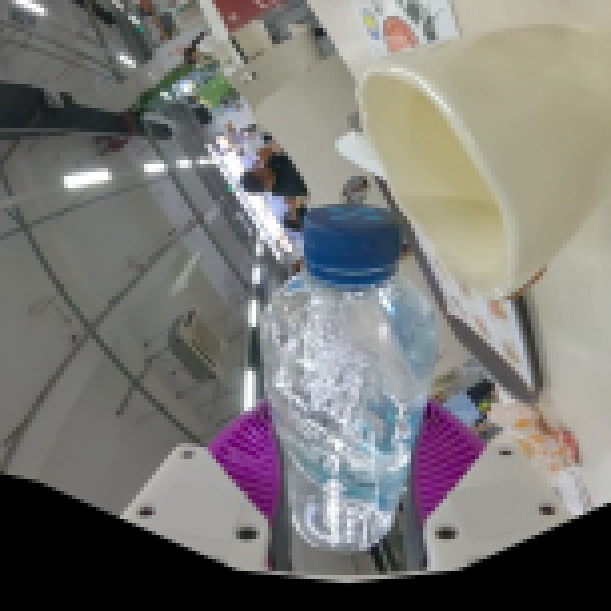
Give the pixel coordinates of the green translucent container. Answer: I can't see the green translucent container here.
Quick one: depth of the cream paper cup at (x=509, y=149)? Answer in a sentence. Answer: I'd estimate 6.3 cm.
